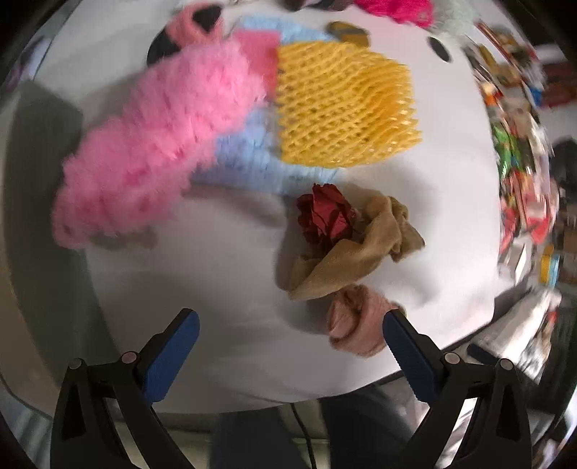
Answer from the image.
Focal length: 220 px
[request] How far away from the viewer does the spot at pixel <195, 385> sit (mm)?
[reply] About 136 mm.
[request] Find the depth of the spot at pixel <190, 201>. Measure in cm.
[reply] About 11.9 cm.
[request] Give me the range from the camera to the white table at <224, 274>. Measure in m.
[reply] About 0.130 m.
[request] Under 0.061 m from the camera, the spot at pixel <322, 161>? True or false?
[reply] False.
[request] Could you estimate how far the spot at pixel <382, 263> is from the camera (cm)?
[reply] About 15.5 cm.
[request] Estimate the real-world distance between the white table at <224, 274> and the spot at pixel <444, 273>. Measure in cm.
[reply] About 19.4 cm.
